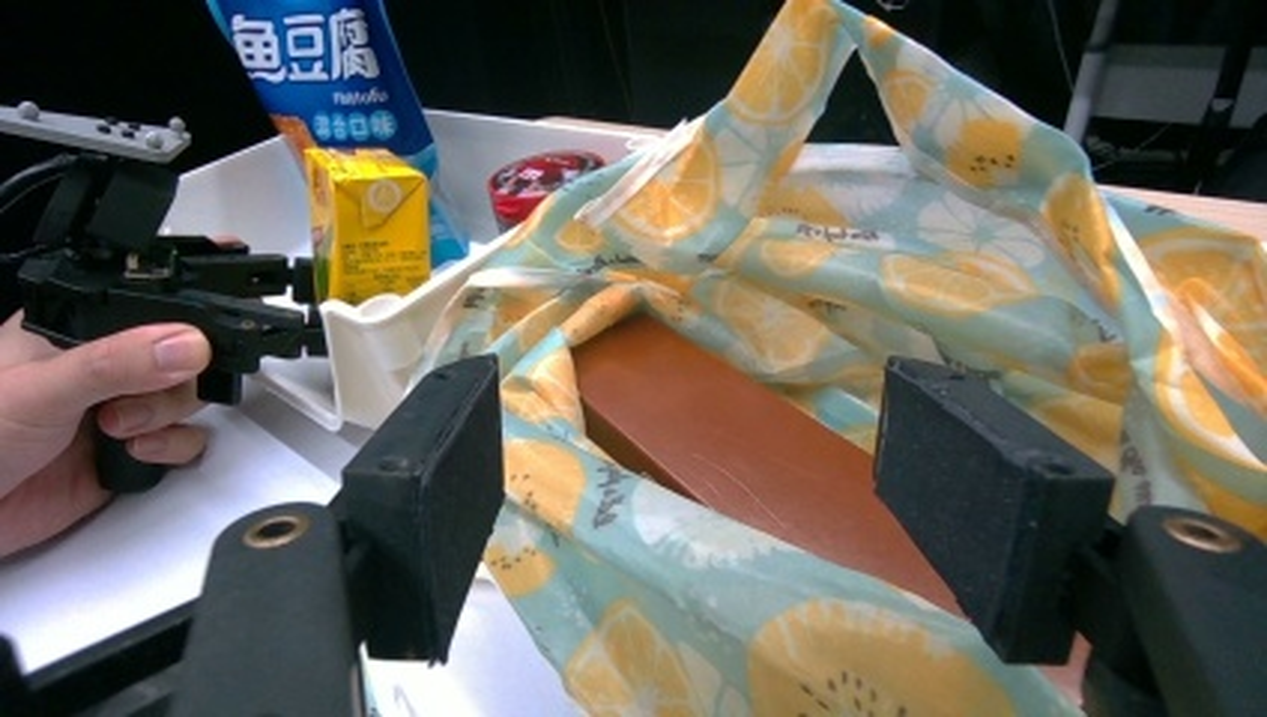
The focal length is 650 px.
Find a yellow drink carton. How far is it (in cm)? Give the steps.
Pixel: (366, 189)
Edge pixels: (312, 227), (428, 227)
Apparent span = 428 - 312 = 116 px
Real span ~ 5.4 cm
Distance = focal length * real span / apparent span = 650 * 5.4 / 116 = 30.3 cm
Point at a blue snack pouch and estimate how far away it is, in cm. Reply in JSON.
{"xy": [315, 46], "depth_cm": 37.3}
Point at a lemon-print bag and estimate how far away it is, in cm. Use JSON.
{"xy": [826, 258], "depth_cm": 23.6}
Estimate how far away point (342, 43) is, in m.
0.361
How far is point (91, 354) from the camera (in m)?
0.241
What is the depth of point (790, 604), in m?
0.117
